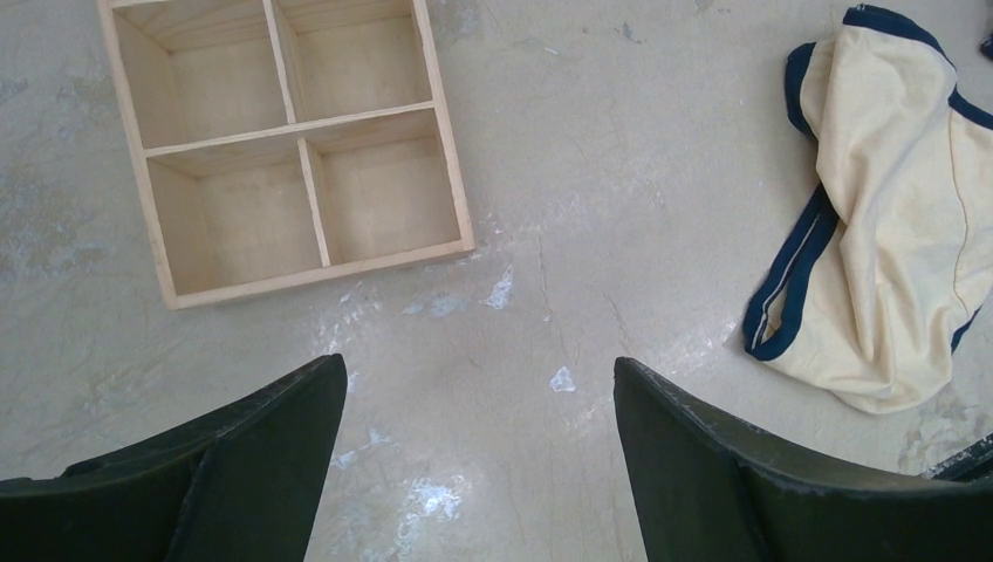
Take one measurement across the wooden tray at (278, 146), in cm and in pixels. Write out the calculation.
Real size ≈ 15.8 cm
Edge pixels: (133, 156), (443, 94)
Size in the image = √((443 - 133)² + (156 - 94)²) = 316 px
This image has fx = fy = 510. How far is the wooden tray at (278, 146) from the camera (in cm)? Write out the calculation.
Depth = focal length × real size / size in the image = 510 × 15.8 / 316 = 25.5 cm
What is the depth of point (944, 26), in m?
0.361
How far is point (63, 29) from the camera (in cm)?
29.4
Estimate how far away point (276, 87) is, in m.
0.308
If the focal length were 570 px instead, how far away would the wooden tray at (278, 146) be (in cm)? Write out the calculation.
Depth = focal length × real size / size in the image = 570 × 15.8 / 316 = 28.5 cm
